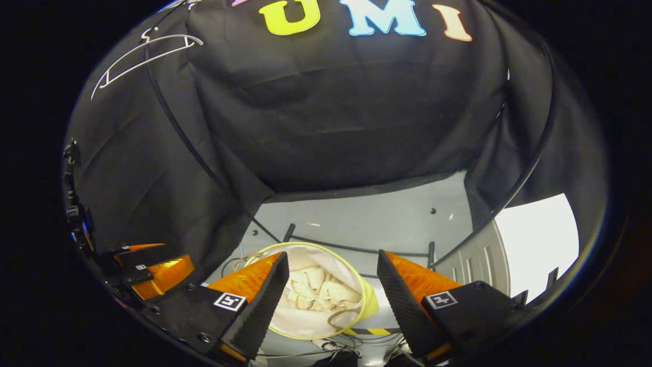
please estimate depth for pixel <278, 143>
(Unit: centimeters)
88

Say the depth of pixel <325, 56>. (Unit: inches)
21

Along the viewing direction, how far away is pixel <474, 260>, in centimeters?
34

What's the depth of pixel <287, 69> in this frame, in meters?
0.58

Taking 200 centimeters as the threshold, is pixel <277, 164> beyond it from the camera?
no

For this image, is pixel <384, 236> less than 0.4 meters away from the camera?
no

